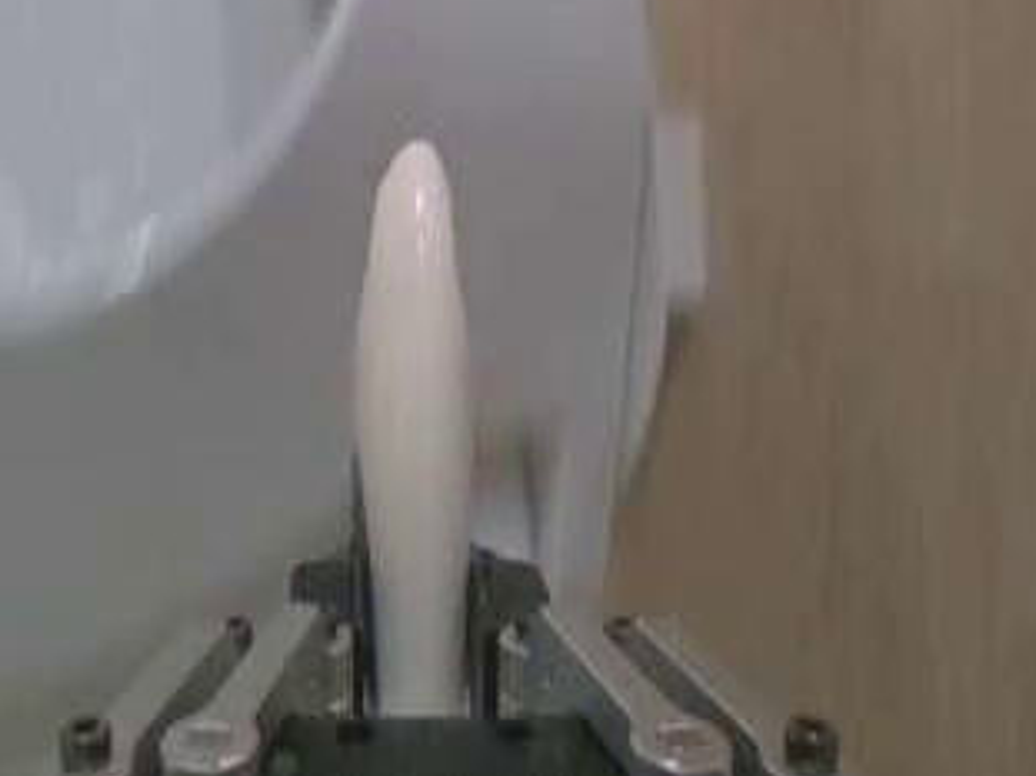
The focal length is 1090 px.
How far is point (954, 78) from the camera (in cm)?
56.9
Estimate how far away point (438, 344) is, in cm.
18.1
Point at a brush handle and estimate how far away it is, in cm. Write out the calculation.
Pixel: (411, 407)
Opposite edges: (354, 432), (471, 427)
Apparent size = sqrt((471 - 354)**2 + (432 - 427)**2) = 117 px
Real size ~ 1.9 cm
Distance from the camera = focal length * real size / apparent size = 1090 * 1.9 / 117 = 17.7 cm
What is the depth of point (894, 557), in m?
0.610
